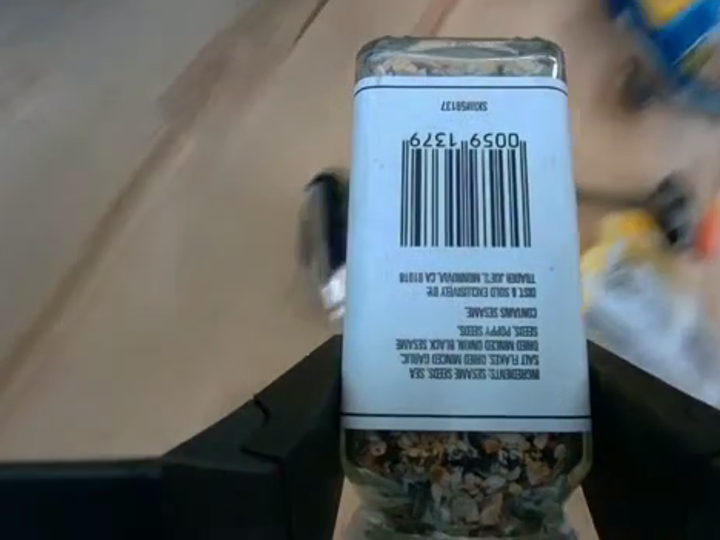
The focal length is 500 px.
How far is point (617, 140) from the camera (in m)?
0.28
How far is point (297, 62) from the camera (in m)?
0.18
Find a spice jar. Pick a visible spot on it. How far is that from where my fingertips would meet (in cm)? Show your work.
Where the fingertips would meet: at (457, 355), depth ~ 11.0 cm
Spice jar: at (466, 365), depth ~ 8.0 cm
Ahead = object depth - fingertip depth = 8.0 - 11.0 = -3.0 cm
Right of the fingertips ~ -0.1 cm
Down from the fingertips ~ -0.3 cm
Straight-line distance = sqrt(ahead**2 + right**2 + down**2) = sqrt((-3.0)**2 + (-0.1)**2 + (-0.3)**2) = 3.0 cm
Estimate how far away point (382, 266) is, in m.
0.08
